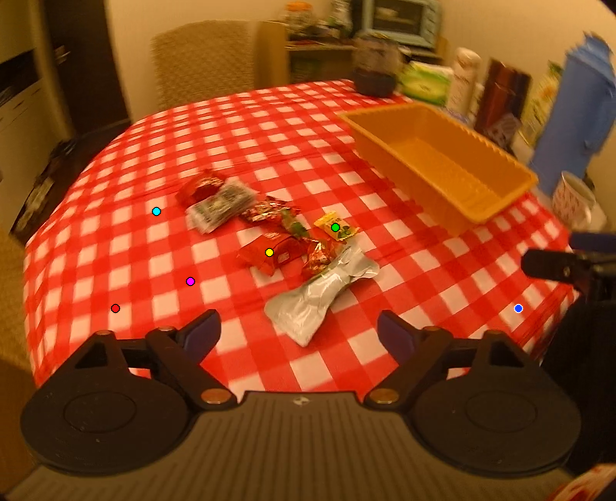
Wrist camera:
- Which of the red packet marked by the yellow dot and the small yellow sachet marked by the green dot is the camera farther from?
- The small yellow sachet
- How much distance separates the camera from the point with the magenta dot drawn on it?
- 28.1 centimeters
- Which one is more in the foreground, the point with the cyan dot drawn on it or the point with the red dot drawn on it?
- The point with the red dot drawn on it
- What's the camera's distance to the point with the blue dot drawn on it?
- 25.0 centimeters
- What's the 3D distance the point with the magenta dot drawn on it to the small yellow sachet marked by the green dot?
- 16.8 centimeters
